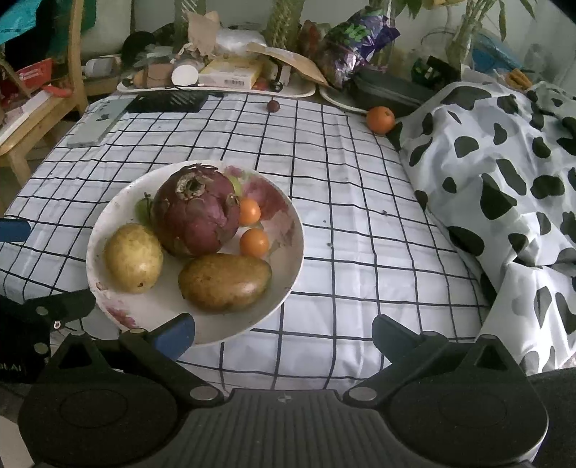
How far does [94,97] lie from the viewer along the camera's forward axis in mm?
714

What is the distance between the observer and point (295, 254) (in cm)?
22.9

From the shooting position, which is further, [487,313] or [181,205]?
[487,313]

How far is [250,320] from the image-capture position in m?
0.19

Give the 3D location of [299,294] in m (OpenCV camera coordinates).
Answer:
(0.010, 0.053, 0.234)

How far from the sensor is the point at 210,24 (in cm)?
44.6

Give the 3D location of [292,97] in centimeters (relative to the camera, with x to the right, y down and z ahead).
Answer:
(0.9, -24.9, 44.9)

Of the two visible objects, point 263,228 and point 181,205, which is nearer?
point 181,205

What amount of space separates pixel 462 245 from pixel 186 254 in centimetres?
31.0

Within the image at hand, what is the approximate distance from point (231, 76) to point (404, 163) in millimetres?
347

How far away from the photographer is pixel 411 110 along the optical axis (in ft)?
1.38

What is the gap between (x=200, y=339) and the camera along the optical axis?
173 mm

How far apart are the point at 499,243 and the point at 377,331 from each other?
0.23m

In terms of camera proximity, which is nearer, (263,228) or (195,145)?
(263,228)

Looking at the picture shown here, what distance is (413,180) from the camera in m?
0.36

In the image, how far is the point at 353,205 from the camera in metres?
0.31

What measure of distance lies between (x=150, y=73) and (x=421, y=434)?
577mm

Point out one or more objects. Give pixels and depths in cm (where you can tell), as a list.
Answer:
- large dark red fruit [196, 211]: 18.6 cm
- cow-print cloth [504, 180]: 29.2 cm
- small dark fruit [273, 105]: 41.8 cm
- white plate [288, 231]: 25.0 cm
- wooden chair [20, 158]
